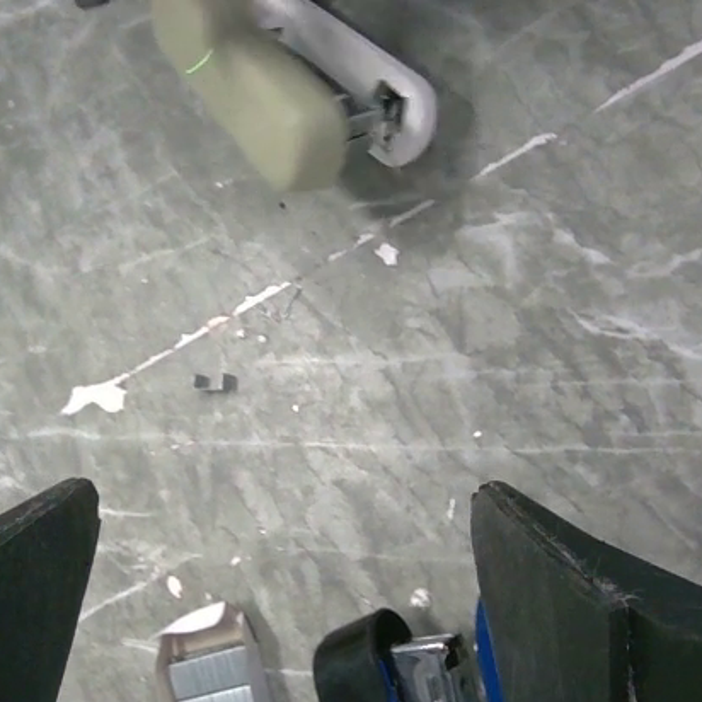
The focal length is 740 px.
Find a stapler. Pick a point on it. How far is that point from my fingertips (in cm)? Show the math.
Where the fingertips would meet: at (282, 498), depth ≈ 14.9 cm
Stapler: at (305, 92), depth ≈ 21.2 cm
Ahead = object depth − fingertip depth = 21.2 − 14.9 = 6.3 cm
Right of the fingertips ≈ 0.4 cm
Down from the fingertips ≈ -10.9 cm
Straight-line distance = √(ahead² + right² + down²) = √(6.3² + 0.4² + (-10.9)²) = 12.6 cm
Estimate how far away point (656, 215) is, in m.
0.210
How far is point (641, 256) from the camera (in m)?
0.211
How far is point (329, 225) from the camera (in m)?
0.258
